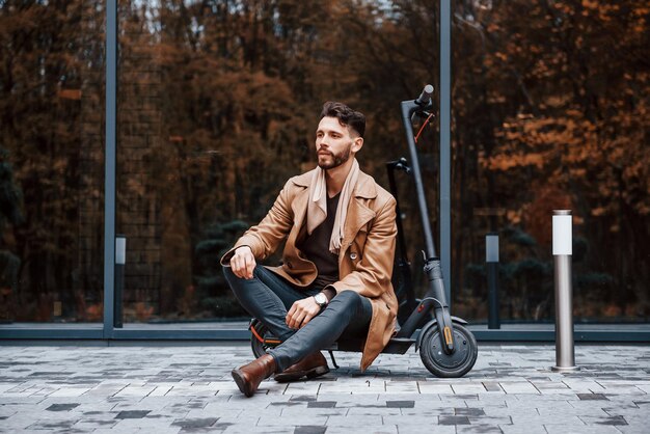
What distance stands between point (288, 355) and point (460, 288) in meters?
4.17

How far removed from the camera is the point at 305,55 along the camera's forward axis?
9.74 m

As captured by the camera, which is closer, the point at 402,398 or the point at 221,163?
the point at 402,398

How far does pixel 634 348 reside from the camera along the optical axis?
8234 millimetres

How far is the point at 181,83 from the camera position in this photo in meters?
9.76

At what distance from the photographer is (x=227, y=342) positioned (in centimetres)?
870

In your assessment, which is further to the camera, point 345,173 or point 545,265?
point 545,265

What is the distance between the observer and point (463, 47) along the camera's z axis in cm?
940

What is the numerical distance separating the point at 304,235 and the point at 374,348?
2.47 feet

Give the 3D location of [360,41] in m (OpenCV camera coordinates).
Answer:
(0.31, -1.51, 9.65)

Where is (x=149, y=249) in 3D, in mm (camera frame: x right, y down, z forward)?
(-1502, 279, 9570)

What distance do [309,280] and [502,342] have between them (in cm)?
280

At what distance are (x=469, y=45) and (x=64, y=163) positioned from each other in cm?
358

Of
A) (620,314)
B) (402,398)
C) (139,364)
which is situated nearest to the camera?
(402,398)

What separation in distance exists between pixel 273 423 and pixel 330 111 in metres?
2.10

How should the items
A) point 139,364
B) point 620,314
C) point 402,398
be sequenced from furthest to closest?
point 620,314, point 139,364, point 402,398

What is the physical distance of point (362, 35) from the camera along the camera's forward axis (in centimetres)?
964

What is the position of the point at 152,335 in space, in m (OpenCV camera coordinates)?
(-1.33, 0.92, 8.66)

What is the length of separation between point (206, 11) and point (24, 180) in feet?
7.00

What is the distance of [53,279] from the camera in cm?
952

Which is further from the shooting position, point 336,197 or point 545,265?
point 545,265

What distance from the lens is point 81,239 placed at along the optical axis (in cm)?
947

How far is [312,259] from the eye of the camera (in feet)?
20.6
